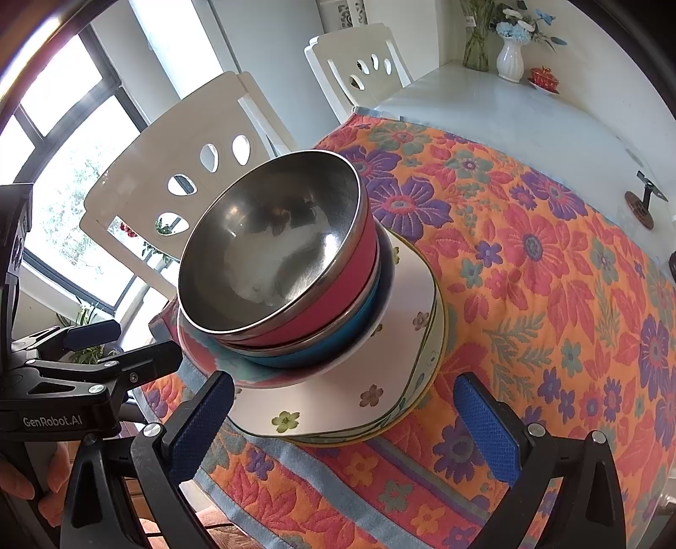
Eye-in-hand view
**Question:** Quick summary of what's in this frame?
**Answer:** A gripper is over a table with a floral orange cloth, near a stack of metal-lined bowls sitting on plates, with white chairs and a window behind.

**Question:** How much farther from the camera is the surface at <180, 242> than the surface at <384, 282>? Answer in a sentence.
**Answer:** Along the optical axis, the surface at <180, 242> is offset behind the surface at <384, 282> by 20 cm.

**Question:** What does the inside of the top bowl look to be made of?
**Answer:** It looks like stainless steel.

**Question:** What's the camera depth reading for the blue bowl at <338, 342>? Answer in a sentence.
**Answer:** The camera is separated from the blue bowl at <338, 342> by 12 cm.

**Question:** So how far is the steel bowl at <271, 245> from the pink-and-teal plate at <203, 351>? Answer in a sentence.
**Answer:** The direct distance between the steel bowl at <271, 245> and the pink-and-teal plate at <203, 351> works out to 8 cm.

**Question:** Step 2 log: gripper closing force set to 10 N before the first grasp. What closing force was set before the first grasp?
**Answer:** 10 N

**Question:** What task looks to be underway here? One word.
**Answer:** Stacking

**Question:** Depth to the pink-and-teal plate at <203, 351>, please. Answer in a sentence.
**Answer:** The camera is separated from the pink-and-teal plate at <203, 351> by 13 cm.

